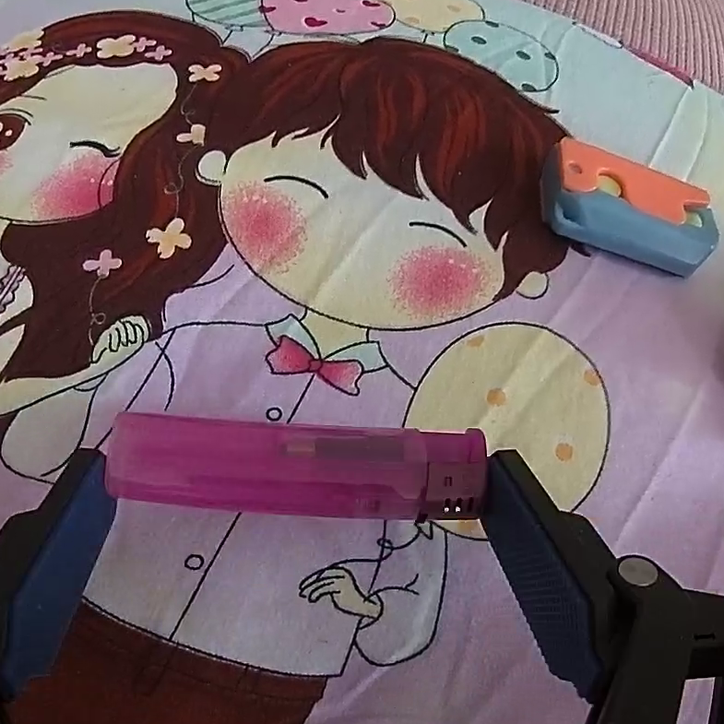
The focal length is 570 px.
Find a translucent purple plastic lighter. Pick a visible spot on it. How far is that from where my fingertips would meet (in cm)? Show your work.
Where the fingertips would meet: at (291, 457), depth ~ 13.1 cm
Translucent purple plastic lighter: at (159, 458), depth ~ 11.0 cm
Forward = object depth - fingertip depth = 11.0 - 13.1 = -2.1 cm
Right of the fingertips ~ -2.7 cm
Down from the fingertips ~ -0.5 cm
Distance = sqrt(forward**2 + right**2 + down**2) = sqrt((-2.1)**2 + (-2.7)**2 + (-0.5)**2) = 3.5 cm
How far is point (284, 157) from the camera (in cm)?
18.2
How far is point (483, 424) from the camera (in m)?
0.145
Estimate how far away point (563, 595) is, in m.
0.071
